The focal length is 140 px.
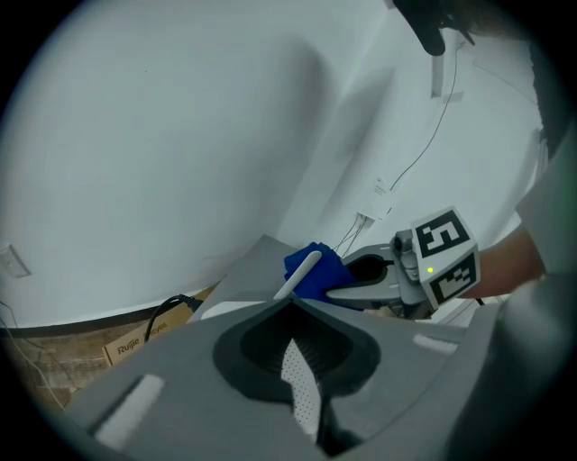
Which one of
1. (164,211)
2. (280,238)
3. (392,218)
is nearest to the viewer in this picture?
(164,211)

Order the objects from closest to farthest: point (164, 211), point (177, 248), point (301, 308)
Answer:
point (301, 308), point (164, 211), point (177, 248)

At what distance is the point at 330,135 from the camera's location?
0.332 m

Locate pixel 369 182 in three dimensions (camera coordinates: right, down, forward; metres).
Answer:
(0.364, -0.222, 0.552)

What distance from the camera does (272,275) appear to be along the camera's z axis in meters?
0.279

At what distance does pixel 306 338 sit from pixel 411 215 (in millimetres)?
929

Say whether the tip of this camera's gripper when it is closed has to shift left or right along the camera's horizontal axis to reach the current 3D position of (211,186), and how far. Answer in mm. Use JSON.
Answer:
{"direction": "left", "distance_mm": 175}

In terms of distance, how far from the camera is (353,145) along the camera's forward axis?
11.56 inches

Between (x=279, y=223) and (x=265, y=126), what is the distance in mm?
308

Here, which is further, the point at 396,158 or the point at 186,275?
the point at 396,158

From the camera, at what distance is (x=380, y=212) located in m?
0.702

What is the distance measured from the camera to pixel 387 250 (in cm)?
17.7

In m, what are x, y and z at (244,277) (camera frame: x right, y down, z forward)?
(-0.086, 0.091, 0.247)

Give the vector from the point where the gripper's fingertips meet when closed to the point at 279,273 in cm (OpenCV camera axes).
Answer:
(-2.9, 4.1, 18.0)

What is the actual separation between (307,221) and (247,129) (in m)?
0.296

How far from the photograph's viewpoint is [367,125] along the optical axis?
0.260m

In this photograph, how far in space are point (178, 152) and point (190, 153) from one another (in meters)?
0.021

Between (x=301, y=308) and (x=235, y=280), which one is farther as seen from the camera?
(x=235, y=280)

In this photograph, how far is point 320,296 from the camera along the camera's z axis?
0.178m

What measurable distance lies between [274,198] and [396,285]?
35.6cm

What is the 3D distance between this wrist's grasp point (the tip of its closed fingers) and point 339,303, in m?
0.094

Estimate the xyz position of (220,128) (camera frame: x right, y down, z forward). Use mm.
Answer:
(-126, -187, 198)

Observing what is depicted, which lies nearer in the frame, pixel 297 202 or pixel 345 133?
pixel 345 133

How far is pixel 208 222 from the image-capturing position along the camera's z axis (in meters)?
0.307

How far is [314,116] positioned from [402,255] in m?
0.364

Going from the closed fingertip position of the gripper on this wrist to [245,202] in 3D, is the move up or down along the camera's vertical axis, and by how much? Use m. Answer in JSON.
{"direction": "up", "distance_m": 0.128}

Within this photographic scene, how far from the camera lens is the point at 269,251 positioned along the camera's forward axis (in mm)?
337
